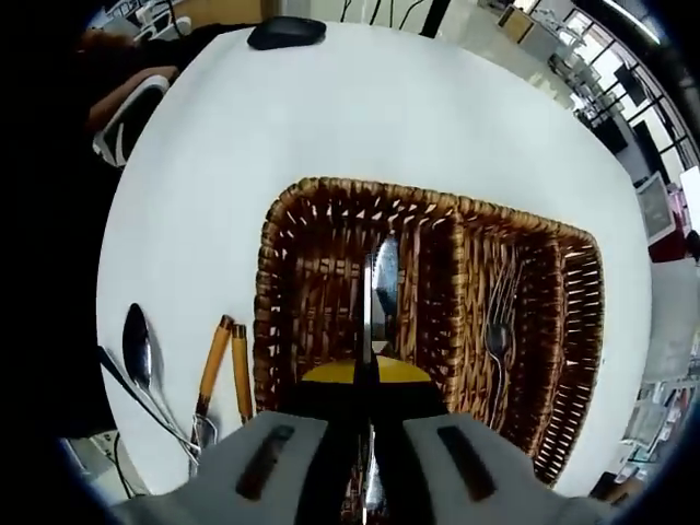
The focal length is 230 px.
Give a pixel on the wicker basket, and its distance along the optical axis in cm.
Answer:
(287,230), 10.4 cm

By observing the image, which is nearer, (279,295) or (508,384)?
(279,295)

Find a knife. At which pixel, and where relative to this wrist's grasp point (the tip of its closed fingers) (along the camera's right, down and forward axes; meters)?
(378, 287), offset (-0.002, -0.037, 0.006)

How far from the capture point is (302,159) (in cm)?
15.3

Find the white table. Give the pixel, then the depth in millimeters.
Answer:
(361,108), 171 millimeters

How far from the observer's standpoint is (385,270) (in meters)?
0.135

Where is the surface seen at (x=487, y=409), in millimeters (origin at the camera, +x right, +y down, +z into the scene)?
(96, 119, 129)

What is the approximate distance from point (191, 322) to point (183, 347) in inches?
0.85

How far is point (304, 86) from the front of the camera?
0.555 feet

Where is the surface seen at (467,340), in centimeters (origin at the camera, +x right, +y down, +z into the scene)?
(7.1, 5.8, 13.8)

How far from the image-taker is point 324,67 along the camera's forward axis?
0.587 feet

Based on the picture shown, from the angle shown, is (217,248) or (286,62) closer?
(217,248)

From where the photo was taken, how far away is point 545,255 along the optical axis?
4.83 inches

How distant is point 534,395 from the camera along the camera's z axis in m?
0.107

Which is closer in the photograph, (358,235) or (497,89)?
(358,235)

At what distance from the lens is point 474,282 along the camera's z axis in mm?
147

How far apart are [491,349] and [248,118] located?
26.6 centimetres

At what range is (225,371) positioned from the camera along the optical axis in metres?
0.117

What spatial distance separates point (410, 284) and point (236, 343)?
0.114 metres

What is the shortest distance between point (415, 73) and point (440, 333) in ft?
0.846
